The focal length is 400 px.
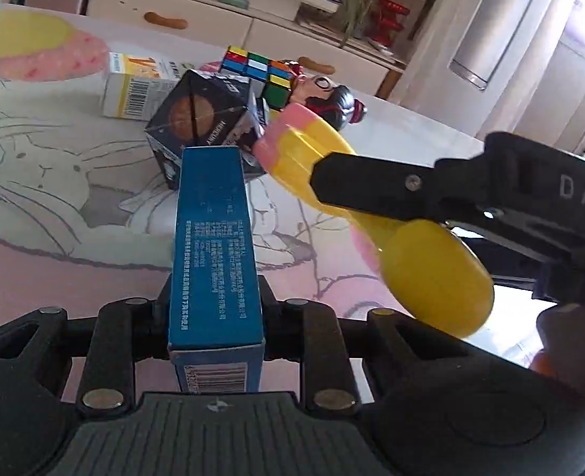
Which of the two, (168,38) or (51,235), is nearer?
(51,235)

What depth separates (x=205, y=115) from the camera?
0.578 ft

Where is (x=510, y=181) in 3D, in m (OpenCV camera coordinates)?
(0.054, -0.012, 0.085)

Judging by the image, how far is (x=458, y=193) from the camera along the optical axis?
102 mm

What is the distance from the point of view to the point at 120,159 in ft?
0.69

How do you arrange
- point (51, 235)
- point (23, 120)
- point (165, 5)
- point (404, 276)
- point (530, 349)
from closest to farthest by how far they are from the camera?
point (404, 276) < point (51, 235) < point (23, 120) < point (530, 349) < point (165, 5)

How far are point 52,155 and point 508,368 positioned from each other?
0.734ft

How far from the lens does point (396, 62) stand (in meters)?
1.31

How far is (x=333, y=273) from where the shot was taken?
0.22 m

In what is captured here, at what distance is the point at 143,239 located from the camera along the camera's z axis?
179 millimetres

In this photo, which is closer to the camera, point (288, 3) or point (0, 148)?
point (0, 148)

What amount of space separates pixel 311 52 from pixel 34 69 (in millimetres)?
1122

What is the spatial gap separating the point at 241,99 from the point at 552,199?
0.14 m

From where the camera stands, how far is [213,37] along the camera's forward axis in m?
1.11

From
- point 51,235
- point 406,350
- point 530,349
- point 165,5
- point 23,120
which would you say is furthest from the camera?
point 165,5

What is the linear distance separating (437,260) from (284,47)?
1239mm

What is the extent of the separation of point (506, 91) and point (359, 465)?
1536 millimetres

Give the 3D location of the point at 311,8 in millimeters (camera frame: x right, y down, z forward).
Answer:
(88, -755, 1165)

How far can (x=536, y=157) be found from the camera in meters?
0.08

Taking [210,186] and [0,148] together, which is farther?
[0,148]

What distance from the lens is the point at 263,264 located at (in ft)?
0.67

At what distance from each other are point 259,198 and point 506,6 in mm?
1372

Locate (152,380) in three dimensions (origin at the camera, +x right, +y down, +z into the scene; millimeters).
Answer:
(-50, 55, 135)
